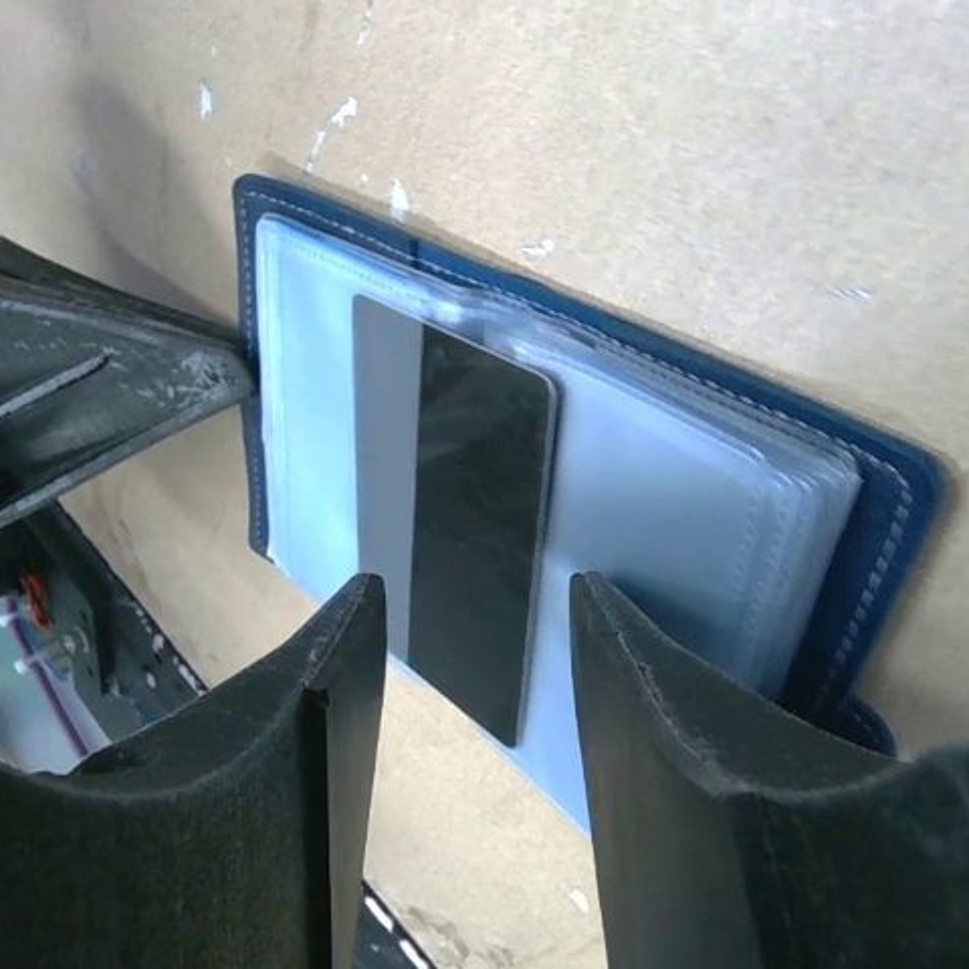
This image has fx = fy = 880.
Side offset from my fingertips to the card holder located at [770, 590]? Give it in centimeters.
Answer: right: 4
